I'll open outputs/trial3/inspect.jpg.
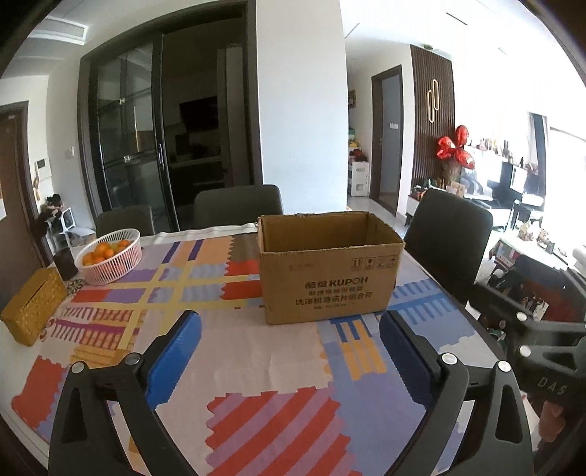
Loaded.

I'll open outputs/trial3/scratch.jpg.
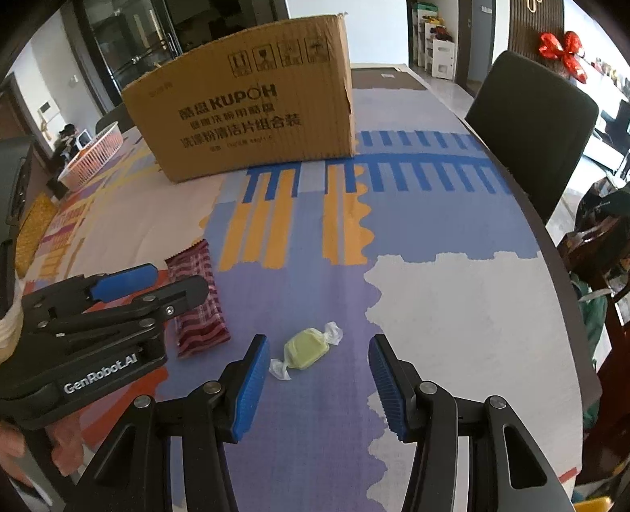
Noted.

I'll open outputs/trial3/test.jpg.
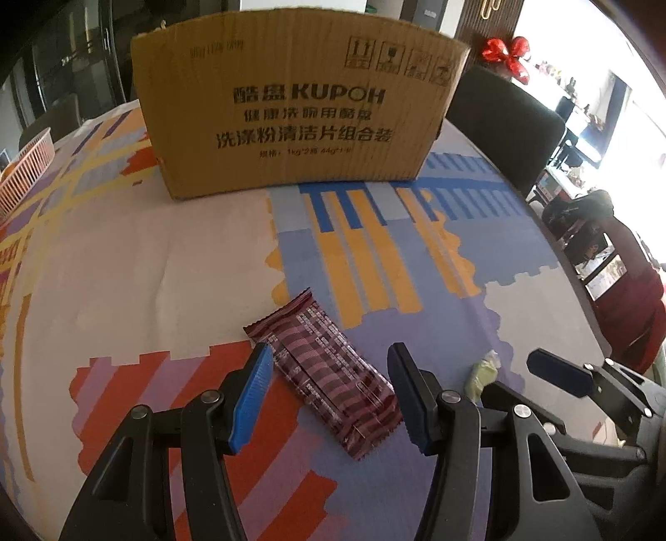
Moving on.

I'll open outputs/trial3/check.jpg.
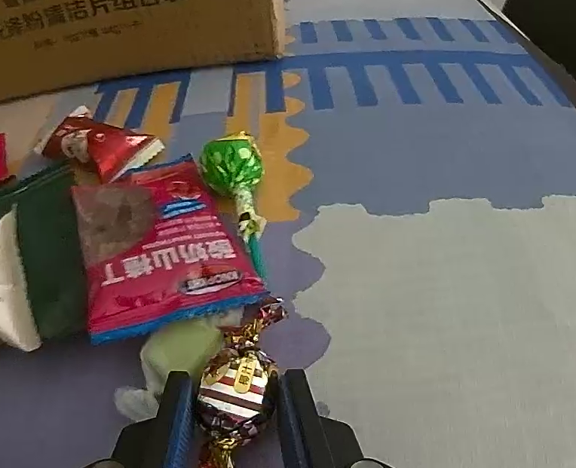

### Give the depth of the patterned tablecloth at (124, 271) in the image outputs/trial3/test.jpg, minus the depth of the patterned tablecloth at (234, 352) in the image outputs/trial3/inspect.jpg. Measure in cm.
-17.8 cm

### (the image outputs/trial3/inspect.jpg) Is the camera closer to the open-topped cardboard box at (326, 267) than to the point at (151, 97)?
yes

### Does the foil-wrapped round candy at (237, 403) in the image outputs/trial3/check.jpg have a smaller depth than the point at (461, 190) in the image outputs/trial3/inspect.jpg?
yes

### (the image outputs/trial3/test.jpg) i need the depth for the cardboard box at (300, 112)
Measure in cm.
14.3 cm

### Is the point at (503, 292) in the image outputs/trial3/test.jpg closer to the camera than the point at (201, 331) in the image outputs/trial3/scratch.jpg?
no

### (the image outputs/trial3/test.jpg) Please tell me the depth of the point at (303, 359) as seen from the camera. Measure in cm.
13.0 cm

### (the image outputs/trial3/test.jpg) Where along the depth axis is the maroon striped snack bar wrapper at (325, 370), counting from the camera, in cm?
12.9 cm

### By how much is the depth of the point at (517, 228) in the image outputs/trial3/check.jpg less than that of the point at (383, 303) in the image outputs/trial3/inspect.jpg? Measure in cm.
21.5 cm

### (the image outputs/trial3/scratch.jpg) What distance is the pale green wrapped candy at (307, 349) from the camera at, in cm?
13.3 cm

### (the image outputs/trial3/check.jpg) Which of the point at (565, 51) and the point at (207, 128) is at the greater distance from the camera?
the point at (565, 51)

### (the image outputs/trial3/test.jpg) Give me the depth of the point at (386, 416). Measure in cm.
12.1 cm

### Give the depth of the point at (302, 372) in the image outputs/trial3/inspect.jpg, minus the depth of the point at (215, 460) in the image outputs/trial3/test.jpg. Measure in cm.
24.5 cm

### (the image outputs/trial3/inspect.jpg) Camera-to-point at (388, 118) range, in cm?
283.6 cm

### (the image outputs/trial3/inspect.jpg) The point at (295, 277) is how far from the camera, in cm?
32.8 cm

